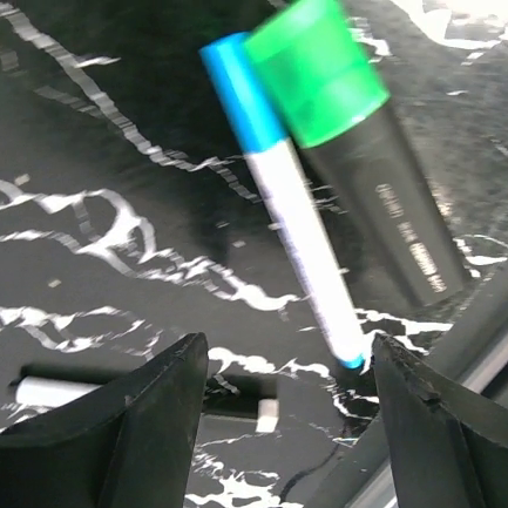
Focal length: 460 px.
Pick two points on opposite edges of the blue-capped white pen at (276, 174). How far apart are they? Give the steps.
Actual size ≈ 12.1 cm
Edge pixels: (221, 38), (355, 366)
Size in pixels = sqrt((355 - 221)^2 + (366 - 38)^2) = 354 px
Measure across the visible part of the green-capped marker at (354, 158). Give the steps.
Actual size ≈ 2.6 cm
Edge pixels: (323, 176), (403, 132)
Size in pixels = sqrt((403 - 323)^2 + (176 - 132)^2) = 91 px
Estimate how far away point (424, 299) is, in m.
0.16
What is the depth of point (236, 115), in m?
0.13
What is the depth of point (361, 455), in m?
0.26
